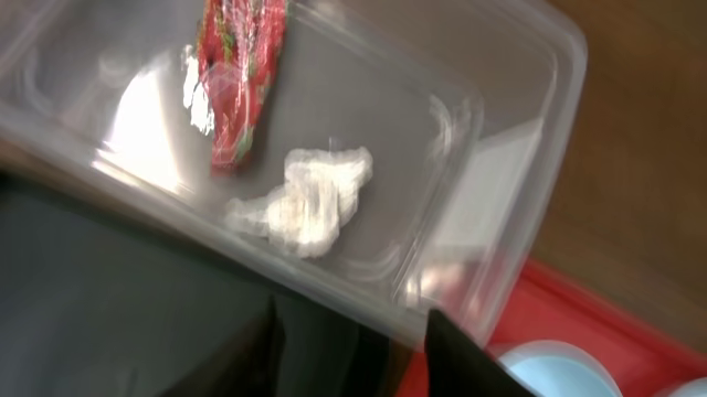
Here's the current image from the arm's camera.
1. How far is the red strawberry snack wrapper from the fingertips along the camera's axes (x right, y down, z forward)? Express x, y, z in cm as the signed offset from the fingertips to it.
[-7.9, -15.2, 15.6]
